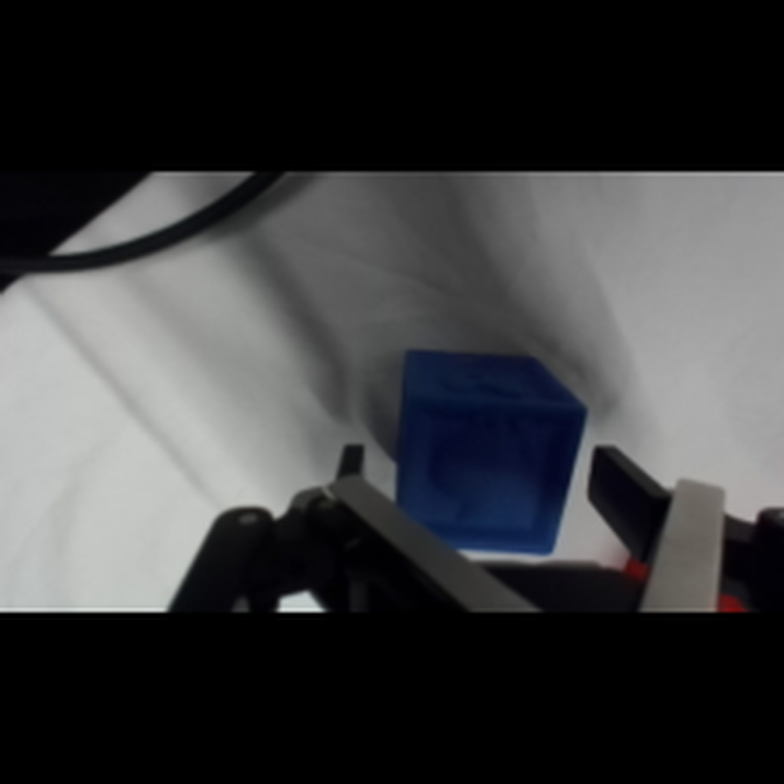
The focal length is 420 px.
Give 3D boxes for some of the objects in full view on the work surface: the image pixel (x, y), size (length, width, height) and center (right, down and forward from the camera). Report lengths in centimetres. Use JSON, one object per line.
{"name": "blue cube", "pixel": [488, 446], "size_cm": [6.0, 5.6, 4.9], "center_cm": [3.1, 1.9, 16.0]}

